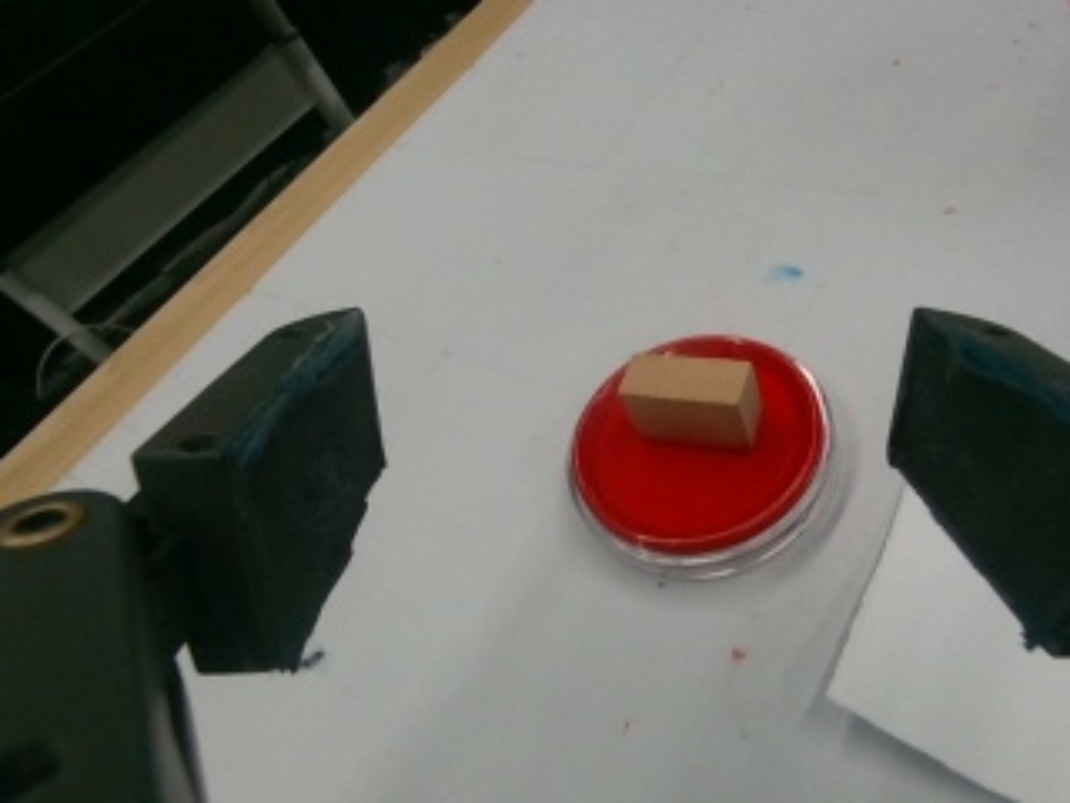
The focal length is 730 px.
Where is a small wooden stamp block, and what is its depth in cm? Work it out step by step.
Pixel: (690, 399)
Edge pixels: (616, 392), (759, 406)
Size in pixels = sqrt((759 - 616)**2 + (406 - 392)**2) = 144 px
True size ~ 3.9 cm
Distance from the camera = focal length * true size / size in pixels = 730 * 3.9 / 144 = 19.8 cm
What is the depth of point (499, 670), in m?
0.205
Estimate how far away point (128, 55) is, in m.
1.423
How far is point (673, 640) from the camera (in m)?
0.194
